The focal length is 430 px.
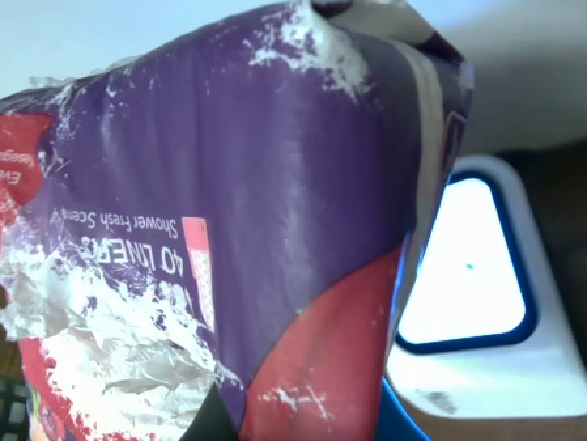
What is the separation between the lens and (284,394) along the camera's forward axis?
0.200ft

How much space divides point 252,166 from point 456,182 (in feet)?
0.573

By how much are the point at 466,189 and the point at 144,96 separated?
0.172 meters

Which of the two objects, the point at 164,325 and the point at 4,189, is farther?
the point at 4,189

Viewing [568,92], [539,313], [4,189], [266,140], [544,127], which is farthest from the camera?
[544,127]

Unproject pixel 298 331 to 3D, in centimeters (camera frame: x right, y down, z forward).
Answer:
(0.1, 1.6, 6.0)

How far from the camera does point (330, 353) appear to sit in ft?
0.194

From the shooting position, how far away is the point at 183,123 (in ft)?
0.240

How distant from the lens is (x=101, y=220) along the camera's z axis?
93mm

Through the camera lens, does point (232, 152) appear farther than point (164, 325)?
No

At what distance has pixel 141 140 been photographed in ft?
0.268

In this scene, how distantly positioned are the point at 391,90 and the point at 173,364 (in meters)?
0.074

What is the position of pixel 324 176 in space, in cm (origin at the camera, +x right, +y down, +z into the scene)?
(0.4, -0.6, 5.8)

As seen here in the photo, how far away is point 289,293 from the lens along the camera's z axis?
61 millimetres

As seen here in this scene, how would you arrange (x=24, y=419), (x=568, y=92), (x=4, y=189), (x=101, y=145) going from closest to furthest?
(x=101, y=145), (x=4, y=189), (x=568, y=92), (x=24, y=419)

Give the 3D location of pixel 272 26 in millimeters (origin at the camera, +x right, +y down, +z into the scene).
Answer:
(-3, -28, 60)

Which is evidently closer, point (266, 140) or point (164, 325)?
point (266, 140)

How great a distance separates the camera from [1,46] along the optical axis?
0.879ft

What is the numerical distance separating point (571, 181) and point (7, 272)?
11.66 inches

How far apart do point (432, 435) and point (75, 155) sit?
25.1 centimetres

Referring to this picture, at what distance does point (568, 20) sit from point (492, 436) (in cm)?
21.6

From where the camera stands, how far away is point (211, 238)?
0.072m

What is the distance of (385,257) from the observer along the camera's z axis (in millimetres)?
59
